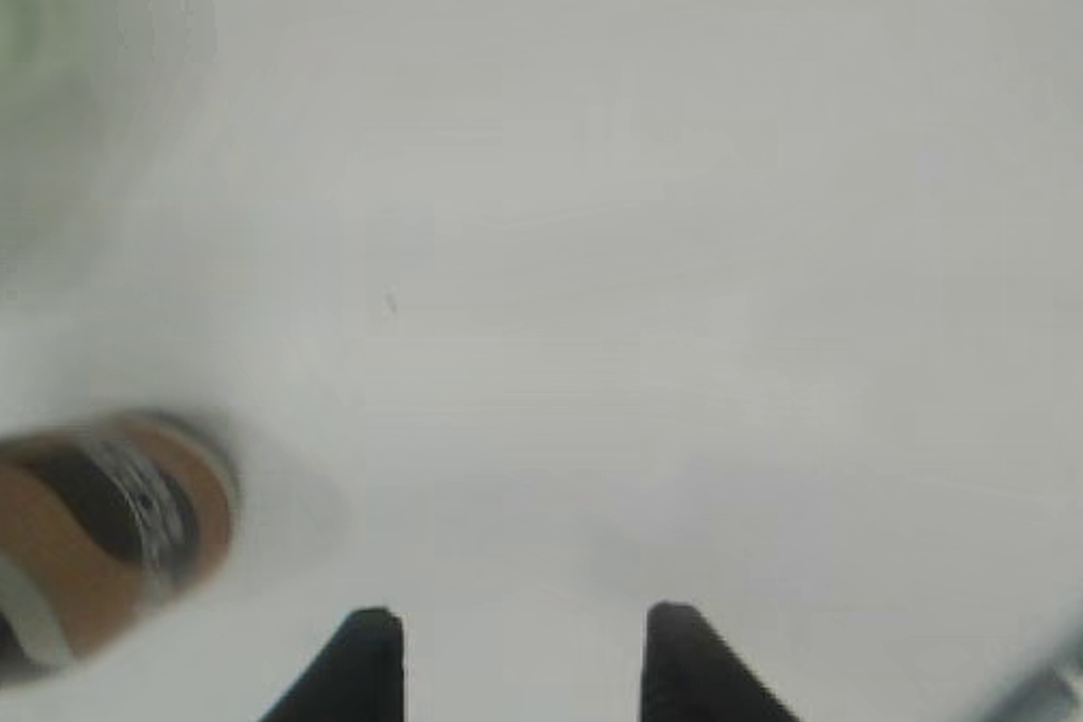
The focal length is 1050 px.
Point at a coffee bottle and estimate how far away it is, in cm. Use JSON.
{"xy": [22, 553], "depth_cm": 21.1}
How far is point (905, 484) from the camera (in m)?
0.29
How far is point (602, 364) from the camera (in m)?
0.29
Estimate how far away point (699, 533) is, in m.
0.29
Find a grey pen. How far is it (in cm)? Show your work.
Location: (1041, 708)
Edges: (1038, 673), (1073, 714)
Size in the image = √((1073 - 1038)² + (714 - 673)²) = 54 px
Actual size ≈ 1.4 cm
Depth = focal length × actual size / size in the image = 1050 × 1.4 / 54 = 27.2 cm
